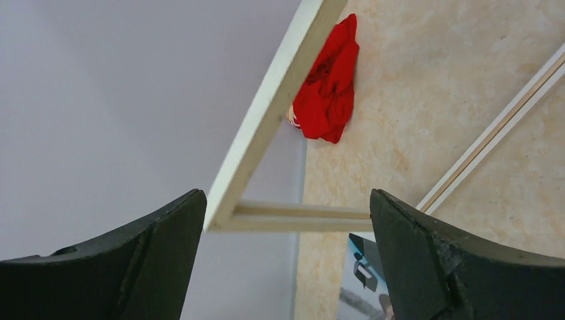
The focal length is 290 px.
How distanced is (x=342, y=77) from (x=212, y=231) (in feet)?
1.469

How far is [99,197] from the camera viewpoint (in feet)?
1.589

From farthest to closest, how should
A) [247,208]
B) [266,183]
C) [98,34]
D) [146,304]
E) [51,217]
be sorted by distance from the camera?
[266,183] > [98,34] > [51,217] > [247,208] > [146,304]

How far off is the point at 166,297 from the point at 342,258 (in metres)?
0.506

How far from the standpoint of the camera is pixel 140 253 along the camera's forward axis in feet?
0.276

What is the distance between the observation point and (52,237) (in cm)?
44.8

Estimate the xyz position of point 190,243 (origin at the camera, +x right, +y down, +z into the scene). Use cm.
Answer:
(-4.3, 3.7, 12.7)

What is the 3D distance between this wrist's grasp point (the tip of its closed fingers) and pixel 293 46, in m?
0.086

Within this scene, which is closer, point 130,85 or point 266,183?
point 130,85

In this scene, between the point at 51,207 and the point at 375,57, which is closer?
the point at 51,207

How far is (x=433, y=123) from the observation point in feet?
1.478

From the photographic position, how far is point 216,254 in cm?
59.7

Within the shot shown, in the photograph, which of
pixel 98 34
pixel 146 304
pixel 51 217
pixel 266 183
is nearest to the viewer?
pixel 146 304

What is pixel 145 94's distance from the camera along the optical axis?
1.736 feet

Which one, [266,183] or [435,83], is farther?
[266,183]

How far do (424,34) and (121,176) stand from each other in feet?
1.889

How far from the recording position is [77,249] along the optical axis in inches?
2.96

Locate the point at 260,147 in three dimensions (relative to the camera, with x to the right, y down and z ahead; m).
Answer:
(-0.018, -0.008, 0.189)

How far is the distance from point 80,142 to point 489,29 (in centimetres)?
64.9

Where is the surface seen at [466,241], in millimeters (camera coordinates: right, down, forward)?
(52, 24, 83)

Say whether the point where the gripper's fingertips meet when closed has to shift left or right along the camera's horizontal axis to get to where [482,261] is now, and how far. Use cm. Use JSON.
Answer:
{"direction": "right", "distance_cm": 4.4}

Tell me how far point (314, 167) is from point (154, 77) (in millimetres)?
380

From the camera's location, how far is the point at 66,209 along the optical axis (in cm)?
45.9

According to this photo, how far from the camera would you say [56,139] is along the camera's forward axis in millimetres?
455

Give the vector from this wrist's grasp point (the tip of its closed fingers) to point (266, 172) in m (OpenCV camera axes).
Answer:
(-0.047, 0.009, 0.521)

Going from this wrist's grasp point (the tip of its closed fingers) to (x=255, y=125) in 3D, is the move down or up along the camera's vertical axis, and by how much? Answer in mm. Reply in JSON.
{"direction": "up", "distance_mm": 41}

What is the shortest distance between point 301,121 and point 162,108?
0.279 meters
